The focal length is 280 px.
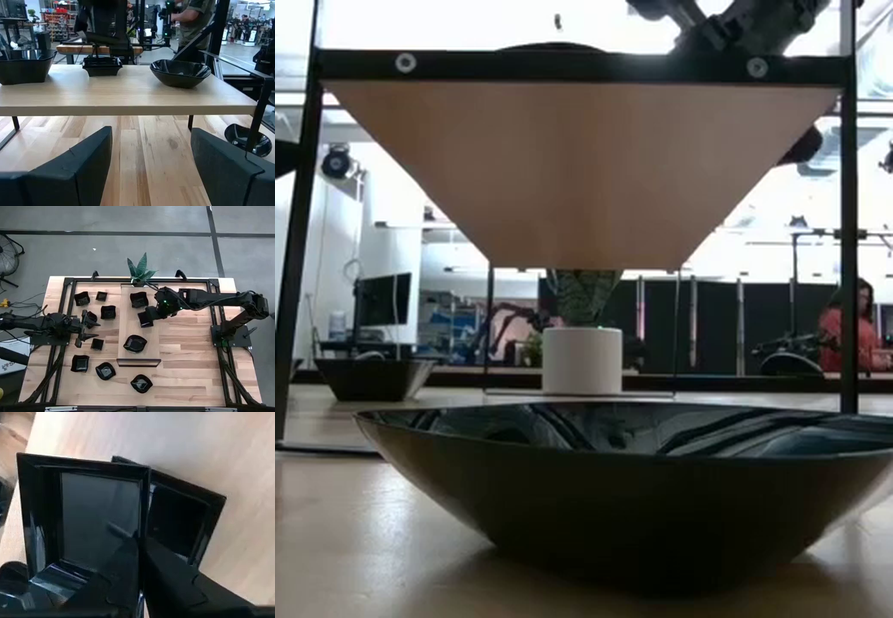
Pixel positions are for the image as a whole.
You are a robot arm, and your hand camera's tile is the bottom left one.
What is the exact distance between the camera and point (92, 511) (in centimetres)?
11.7

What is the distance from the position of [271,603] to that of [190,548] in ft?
0.143

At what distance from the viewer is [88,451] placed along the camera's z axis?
184 millimetres

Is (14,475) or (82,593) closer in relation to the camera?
(82,593)

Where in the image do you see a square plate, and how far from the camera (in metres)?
(93, 531), 0.120 metres

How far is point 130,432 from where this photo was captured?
0.541 ft

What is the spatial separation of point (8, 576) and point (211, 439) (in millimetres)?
180

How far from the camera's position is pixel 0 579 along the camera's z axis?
0.722 feet

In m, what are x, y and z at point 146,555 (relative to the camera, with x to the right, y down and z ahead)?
(0.003, 0.013, 0.090)

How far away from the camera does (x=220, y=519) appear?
142 mm

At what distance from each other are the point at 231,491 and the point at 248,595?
0.167ft

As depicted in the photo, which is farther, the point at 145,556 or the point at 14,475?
the point at 14,475

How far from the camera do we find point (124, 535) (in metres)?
0.115

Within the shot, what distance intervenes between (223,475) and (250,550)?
38mm

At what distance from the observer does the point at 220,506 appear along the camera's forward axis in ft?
0.449

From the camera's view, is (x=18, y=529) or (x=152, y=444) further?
(x=18, y=529)

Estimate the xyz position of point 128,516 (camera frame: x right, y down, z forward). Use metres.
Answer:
(-0.004, 0.001, 0.111)

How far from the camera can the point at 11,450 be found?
18.84 inches
